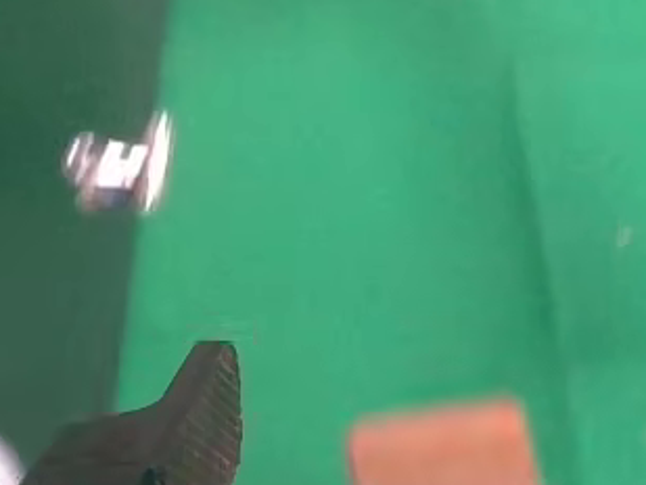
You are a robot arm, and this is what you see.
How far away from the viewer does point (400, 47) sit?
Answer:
It's 0.694 m away.
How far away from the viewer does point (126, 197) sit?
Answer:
It's 0.656 m away.
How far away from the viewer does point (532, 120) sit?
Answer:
It's 0.639 m away.
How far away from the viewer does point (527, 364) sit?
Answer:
It's 0.524 m away.
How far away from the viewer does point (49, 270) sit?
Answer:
It's 0.631 m away.
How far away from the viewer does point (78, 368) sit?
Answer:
It's 0.582 m away.
